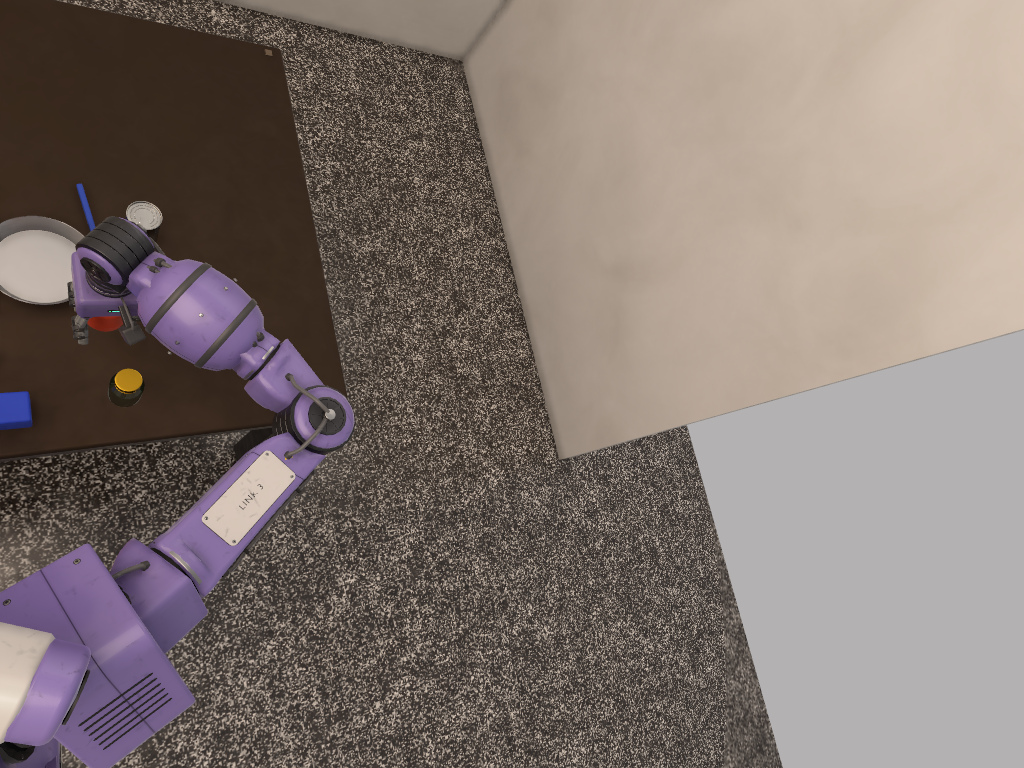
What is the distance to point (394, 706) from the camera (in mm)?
1981

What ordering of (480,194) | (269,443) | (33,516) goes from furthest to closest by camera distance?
(480,194) > (33,516) > (269,443)

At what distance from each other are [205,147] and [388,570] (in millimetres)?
1348

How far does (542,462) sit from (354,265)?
3.401ft

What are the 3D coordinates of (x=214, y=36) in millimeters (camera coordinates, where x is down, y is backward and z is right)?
(-774, -1431, -663)

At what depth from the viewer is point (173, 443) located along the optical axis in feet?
6.03

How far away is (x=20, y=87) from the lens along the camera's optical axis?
3.886 ft

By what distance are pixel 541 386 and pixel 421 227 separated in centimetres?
79.7

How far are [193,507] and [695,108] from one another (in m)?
1.78

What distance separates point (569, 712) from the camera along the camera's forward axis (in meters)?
2.31

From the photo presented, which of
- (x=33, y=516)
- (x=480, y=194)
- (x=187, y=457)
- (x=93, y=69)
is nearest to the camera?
(x=93, y=69)

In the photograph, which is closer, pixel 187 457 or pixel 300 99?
pixel 187 457

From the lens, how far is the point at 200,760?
5.489 feet

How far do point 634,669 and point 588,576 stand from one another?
409mm

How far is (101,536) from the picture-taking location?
1.68 meters

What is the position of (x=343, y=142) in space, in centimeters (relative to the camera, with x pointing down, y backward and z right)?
(-91.4, -243.1, -63.8)

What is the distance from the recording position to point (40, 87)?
3.949 ft

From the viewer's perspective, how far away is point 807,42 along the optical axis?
64.93 inches

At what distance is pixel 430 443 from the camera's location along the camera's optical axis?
2.29 meters

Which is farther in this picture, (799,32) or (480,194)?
(480,194)

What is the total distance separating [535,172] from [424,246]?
535 mm

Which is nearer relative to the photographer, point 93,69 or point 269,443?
point 269,443

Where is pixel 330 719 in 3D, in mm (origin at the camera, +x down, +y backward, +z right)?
(978, -1871, -529)
